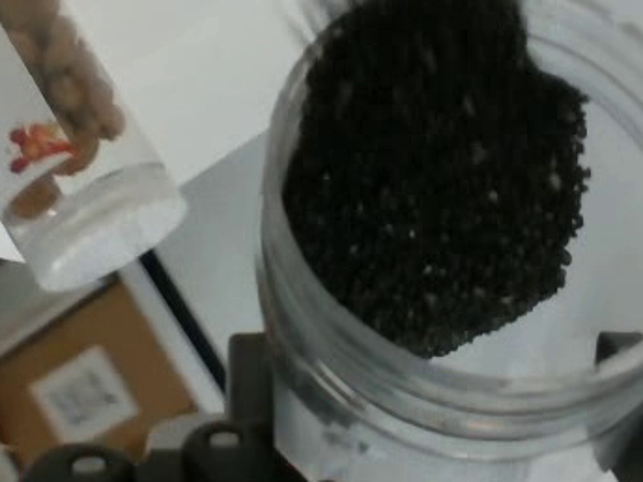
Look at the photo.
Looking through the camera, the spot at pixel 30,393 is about 1366mm away.
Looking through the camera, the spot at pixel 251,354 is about 177mm away.
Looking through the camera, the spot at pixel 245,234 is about 1148mm away.
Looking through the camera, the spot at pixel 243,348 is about 178mm away.
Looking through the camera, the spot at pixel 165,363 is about 1327mm away.
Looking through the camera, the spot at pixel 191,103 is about 700mm away.
